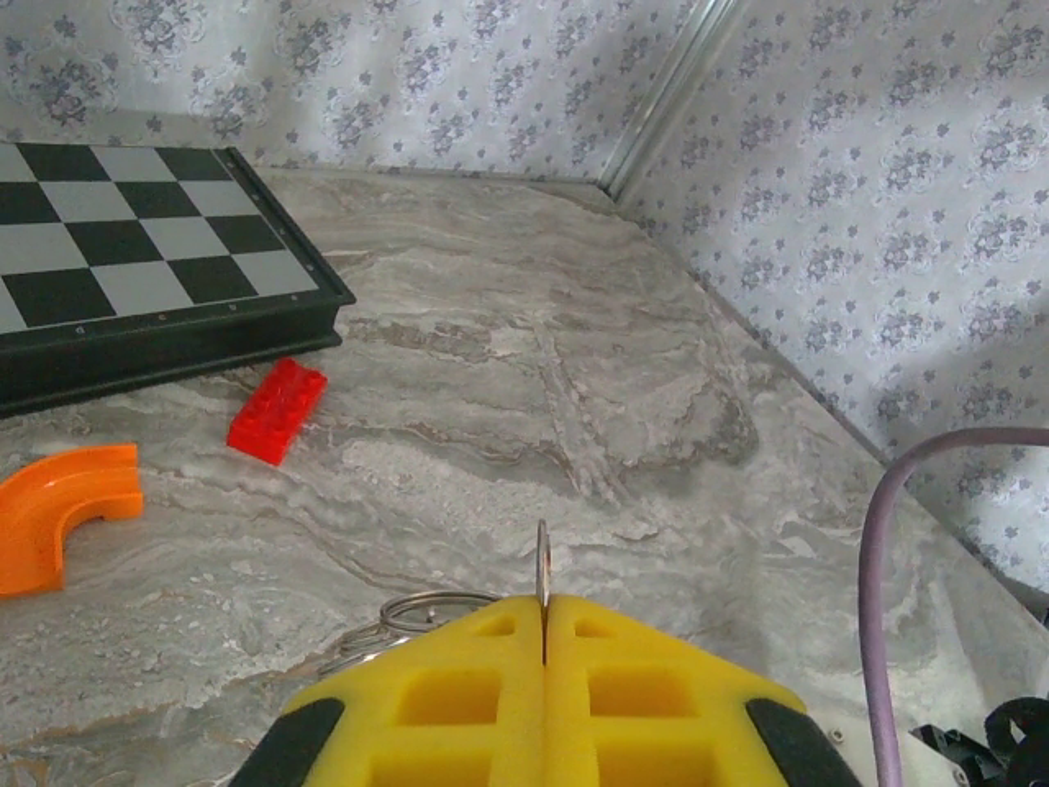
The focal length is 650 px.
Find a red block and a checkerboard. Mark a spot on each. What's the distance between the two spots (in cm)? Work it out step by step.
Red block: at (267, 425), depth ~ 36.0 cm
Checkerboard: at (143, 241), depth ~ 38.3 cm
Offset in the image plane ~ 13.9 cm
Depth offset = 38.3 - 36.0 = 2.3 cm
Distance = sqrt(offset in the image plane**2 + depth offset**2) = sqrt(13.9**2 + 2.3**2) = 14.1 cm
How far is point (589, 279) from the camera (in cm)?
68.3
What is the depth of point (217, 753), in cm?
26.2
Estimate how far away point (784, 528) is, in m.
0.533
